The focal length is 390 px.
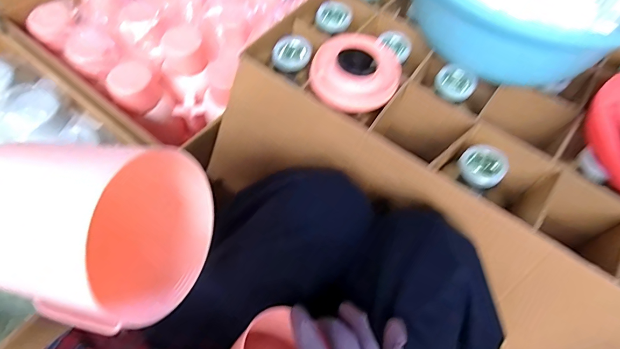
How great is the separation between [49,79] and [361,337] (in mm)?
685

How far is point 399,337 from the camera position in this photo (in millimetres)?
357

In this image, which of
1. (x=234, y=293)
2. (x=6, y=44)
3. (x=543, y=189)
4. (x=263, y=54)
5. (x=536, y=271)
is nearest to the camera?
(x=234, y=293)

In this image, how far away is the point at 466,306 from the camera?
415mm

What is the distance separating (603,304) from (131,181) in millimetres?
514

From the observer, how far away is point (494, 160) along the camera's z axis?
522 mm

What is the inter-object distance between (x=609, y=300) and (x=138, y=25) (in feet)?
2.931

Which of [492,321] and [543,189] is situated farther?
[543,189]

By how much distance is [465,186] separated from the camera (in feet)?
1.796

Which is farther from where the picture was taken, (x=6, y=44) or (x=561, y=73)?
(x=6, y=44)

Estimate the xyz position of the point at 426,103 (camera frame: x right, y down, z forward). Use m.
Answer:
(0.188, -0.114, 0.635)

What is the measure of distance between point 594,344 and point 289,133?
1.569 feet

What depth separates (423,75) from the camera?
67.2 centimetres

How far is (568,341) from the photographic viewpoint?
1.587ft

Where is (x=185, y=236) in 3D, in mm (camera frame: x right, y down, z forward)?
(-107, 53, 337)

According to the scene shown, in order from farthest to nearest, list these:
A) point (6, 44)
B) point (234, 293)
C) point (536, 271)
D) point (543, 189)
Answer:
1. point (6, 44)
2. point (543, 189)
3. point (536, 271)
4. point (234, 293)

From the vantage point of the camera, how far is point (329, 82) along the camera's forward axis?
584 mm

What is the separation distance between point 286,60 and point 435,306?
0.410 metres

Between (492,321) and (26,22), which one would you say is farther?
(26,22)

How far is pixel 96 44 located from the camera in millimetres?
758

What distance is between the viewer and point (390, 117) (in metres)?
0.659

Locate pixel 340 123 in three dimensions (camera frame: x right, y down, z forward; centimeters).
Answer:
(4.6, -7.6, 58.4)

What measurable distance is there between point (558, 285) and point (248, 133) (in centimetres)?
47.3
